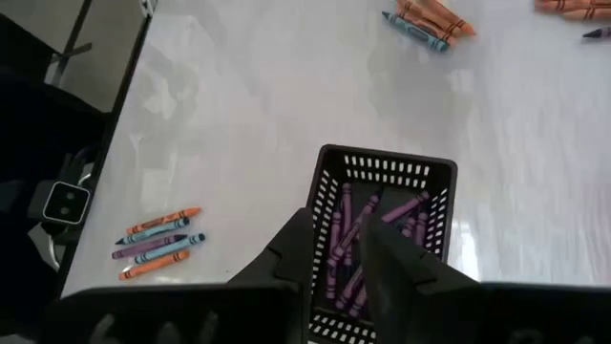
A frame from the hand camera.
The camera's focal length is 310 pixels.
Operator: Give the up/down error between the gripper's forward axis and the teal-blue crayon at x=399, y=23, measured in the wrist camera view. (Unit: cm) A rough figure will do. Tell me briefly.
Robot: Roughly 9 cm up.
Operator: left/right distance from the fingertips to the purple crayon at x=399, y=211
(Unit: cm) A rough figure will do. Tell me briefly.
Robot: My estimate is 7 cm right.
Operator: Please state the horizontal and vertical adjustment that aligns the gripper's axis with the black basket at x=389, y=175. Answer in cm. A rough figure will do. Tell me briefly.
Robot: Shift 6 cm right and 5 cm down.
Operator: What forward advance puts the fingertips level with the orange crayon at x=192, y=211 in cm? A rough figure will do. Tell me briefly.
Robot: Roughly 21 cm.
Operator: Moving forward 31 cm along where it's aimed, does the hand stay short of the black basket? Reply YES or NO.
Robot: NO
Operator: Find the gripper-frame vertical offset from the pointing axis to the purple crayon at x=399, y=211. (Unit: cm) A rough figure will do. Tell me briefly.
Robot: It's 8 cm down.
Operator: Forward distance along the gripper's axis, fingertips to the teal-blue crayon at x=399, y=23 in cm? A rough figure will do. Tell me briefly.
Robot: 30 cm forward.
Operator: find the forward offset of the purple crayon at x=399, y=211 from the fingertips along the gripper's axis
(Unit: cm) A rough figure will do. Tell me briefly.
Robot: Roughly 15 cm.
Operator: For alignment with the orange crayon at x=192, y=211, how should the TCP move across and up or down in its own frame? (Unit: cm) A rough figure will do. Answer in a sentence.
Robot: It's 14 cm left and 11 cm down in the gripper's frame.
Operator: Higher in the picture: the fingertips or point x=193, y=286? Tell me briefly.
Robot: The fingertips are higher in the picture.
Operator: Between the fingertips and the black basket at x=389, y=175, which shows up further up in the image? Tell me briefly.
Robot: In the image, the black basket at x=389, y=175 appears further up.
